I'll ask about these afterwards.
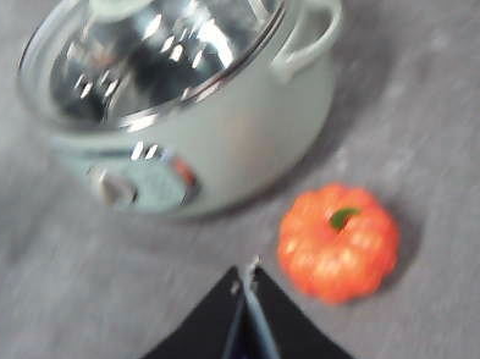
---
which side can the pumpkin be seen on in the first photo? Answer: right
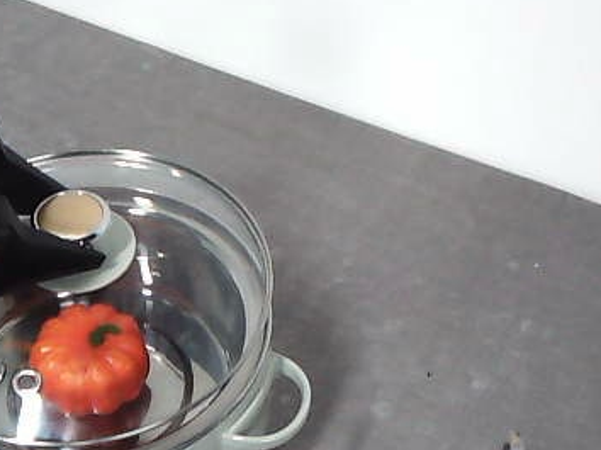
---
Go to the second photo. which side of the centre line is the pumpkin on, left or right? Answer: left
